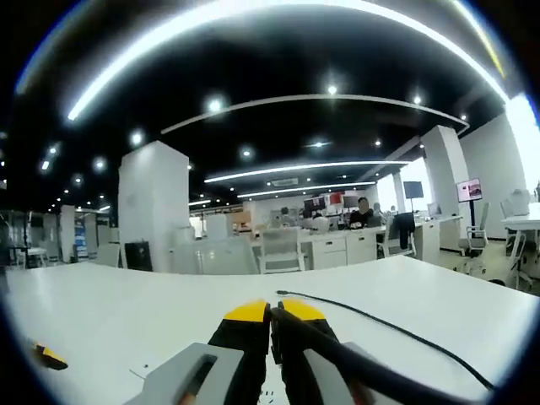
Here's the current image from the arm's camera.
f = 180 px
I'm wondering how far the point at (137, 220) is from the point at (229, 94). [meters] No need to be exact. Return JSON.
=> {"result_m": 2.4}
farther from camera: the point at (327, 294) or the point at (153, 321)? Return JSON.
=> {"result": "point at (327, 294)"}
Say the depth of the point at (159, 245). [meters] No need to be exact. Return JSON.
=> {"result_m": 2.3}
Give me the range from the camera to the point at (137, 220). [meters] No need to be exact. Return JSON.
=> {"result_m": 2.2}
